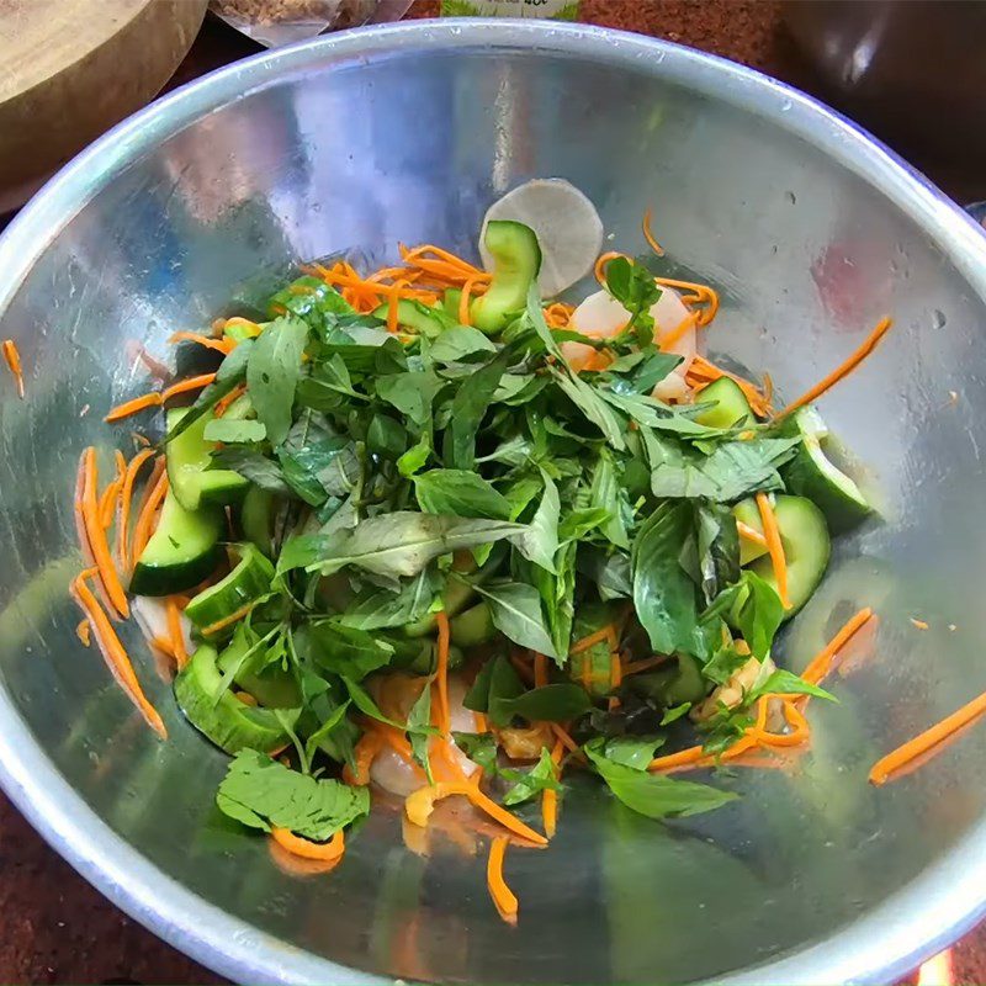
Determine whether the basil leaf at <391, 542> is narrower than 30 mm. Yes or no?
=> yes
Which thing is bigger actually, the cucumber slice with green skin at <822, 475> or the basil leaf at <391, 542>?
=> the basil leaf
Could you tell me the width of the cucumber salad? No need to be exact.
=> 234 mm
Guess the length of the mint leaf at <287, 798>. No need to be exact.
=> 42 mm
